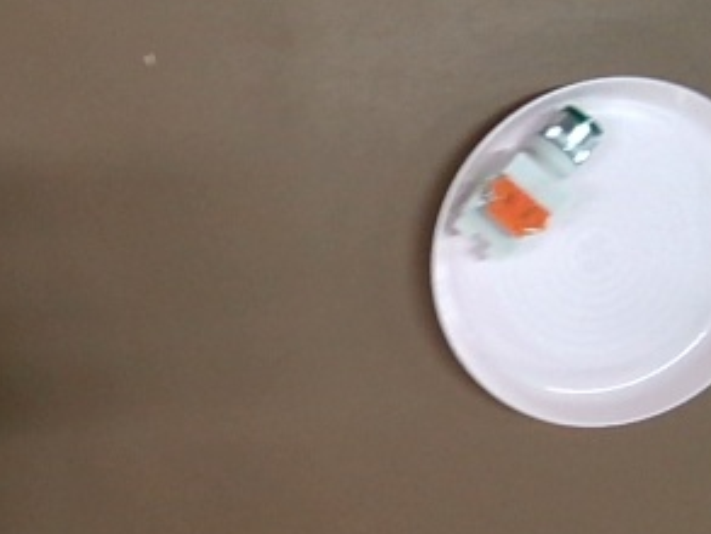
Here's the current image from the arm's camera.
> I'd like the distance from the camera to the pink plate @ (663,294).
53.8 cm
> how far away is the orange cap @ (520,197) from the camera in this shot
49.0 cm
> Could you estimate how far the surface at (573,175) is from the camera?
52.2 cm
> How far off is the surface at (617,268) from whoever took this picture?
53.3 cm
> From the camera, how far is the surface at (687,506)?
56.3 cm
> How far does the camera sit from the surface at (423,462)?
53.6 cm
